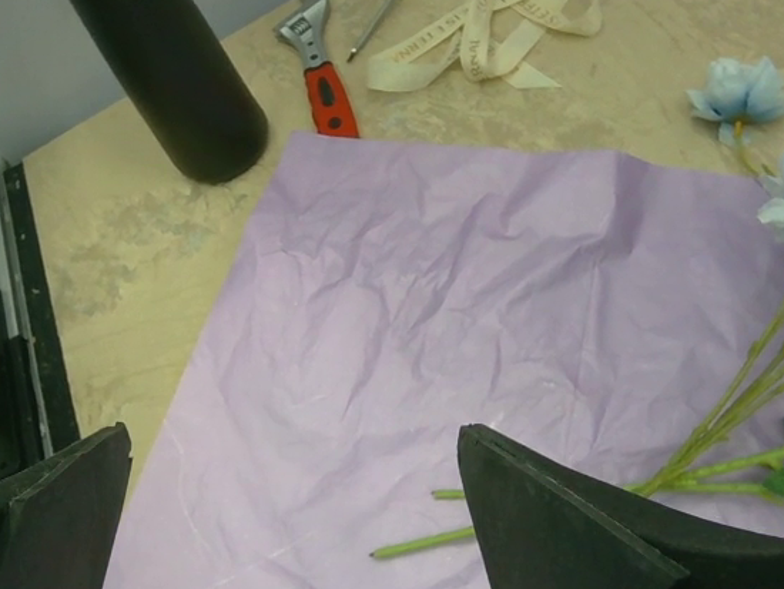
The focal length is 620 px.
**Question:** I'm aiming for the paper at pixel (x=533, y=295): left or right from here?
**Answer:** right

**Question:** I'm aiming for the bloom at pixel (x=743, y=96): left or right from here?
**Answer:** right

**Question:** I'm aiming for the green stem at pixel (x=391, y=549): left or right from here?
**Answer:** right

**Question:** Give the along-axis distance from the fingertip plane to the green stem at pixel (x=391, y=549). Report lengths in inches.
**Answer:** approx. 3.6 in

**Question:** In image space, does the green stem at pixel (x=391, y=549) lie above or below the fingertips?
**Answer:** below

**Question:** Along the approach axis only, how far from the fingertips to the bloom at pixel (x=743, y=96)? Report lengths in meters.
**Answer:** approx. 0.308 m

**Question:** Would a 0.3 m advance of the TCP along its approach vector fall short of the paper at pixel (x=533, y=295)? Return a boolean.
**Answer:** false

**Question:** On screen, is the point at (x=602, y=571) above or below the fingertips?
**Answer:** below

